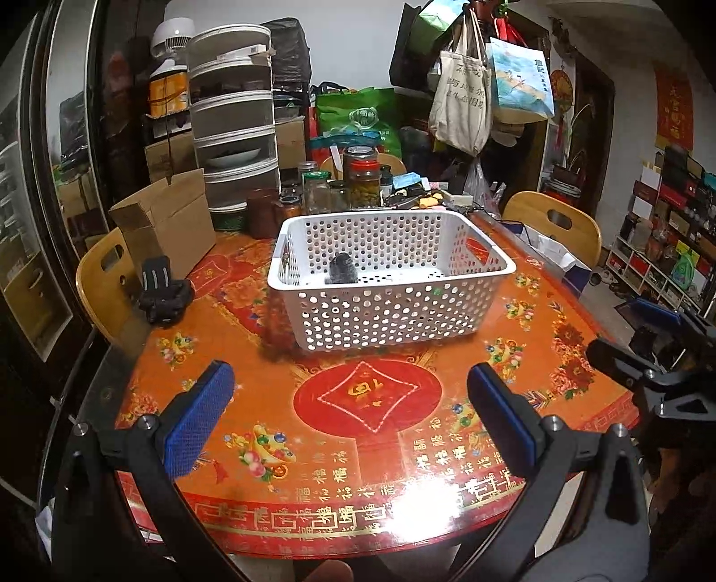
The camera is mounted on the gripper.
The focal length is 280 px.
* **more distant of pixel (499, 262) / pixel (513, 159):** pixel (513, 159)
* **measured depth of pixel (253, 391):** 0.317 m
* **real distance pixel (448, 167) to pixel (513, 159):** 0.371 m
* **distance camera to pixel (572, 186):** 1.595 m
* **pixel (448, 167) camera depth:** 1.108 m
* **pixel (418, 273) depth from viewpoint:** 0.509 m
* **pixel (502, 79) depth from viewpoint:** 0.655 m
